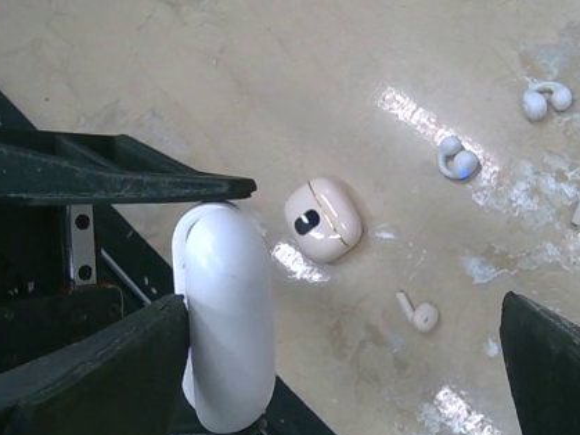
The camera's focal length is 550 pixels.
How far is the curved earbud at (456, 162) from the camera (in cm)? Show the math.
Real span ≈ 2.7 cm
Edges: (440, 146), (470, 176)
Apparent span = √((470 − 440)² + (176 − 146)²) = 42 px
Depth = focal length × real span ÷ apparent span = 550 × 2.7 ÷ 42 = 35.4 cm
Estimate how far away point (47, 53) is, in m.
0.499
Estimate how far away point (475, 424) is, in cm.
32.2
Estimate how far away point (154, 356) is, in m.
0.121
